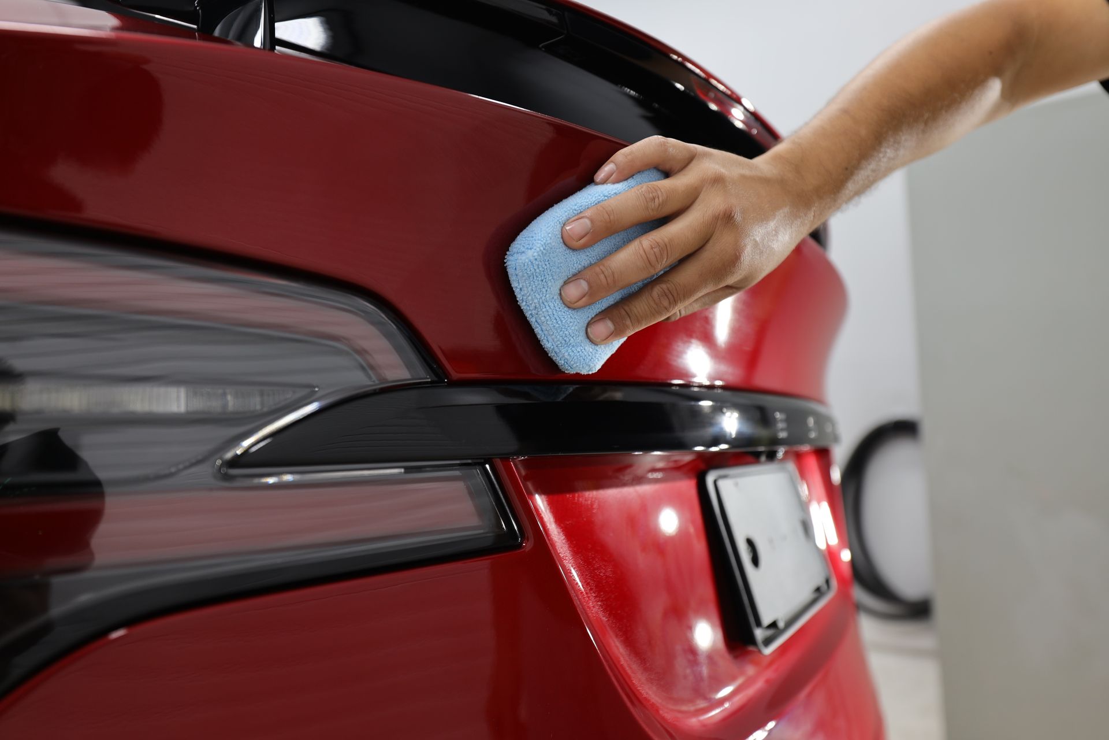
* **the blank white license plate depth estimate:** 899 millimeters
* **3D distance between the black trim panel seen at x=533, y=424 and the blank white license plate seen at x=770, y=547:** 355 millimeters
